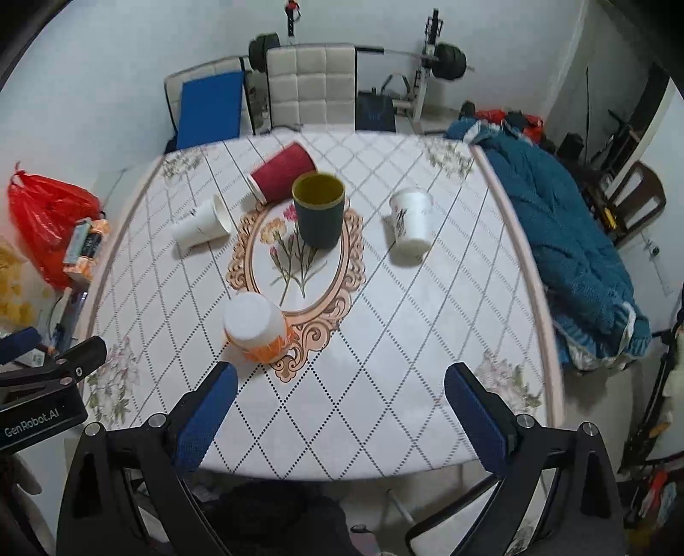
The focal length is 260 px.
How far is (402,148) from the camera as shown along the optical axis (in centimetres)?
55.1

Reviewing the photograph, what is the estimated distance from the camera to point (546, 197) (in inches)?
40.36

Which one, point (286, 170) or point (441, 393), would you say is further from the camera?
point (286, 170)

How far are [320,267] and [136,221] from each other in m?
0.46

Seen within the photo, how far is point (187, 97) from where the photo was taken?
80.8 centimetres

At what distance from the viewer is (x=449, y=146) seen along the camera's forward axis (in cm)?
56.8

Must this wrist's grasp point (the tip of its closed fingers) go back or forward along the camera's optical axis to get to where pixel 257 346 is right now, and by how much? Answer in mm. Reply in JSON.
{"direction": "forward", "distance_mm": 150}

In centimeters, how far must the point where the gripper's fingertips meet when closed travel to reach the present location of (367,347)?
22.3

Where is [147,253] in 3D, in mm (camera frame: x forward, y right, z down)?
(417, -381, -72)

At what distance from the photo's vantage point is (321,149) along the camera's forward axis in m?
0.54

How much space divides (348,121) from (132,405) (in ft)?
4.38

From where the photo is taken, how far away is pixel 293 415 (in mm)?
304

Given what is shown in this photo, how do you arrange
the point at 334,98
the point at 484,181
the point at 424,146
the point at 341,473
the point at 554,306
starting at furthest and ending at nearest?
the point at 334,98, the point at 554,306, the point at 424,146, the point at 484,181, the point at 341,473

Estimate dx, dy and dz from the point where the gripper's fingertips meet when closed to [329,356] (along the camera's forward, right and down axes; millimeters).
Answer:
(211, -14, 51)

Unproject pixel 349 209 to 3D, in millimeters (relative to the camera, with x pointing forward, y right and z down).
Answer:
(455, 17, -144)

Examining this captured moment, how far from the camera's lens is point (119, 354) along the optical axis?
1.071 ft

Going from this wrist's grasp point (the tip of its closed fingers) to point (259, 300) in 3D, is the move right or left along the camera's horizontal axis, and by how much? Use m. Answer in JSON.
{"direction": "left", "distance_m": 0.088}

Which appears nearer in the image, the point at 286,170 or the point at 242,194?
the point at 286,170

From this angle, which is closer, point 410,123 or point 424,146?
point 424,146

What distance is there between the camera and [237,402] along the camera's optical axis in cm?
30.9

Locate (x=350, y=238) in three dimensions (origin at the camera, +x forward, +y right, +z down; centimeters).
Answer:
(42.5, 1.8, -8.5)

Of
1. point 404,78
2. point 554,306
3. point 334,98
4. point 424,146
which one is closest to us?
point 424,146

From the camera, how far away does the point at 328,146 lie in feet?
1.80

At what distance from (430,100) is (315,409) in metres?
2.65

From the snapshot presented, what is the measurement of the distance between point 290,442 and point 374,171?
507 millimetres

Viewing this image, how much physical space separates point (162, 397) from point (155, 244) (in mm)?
299

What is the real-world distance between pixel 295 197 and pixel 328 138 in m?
0.34
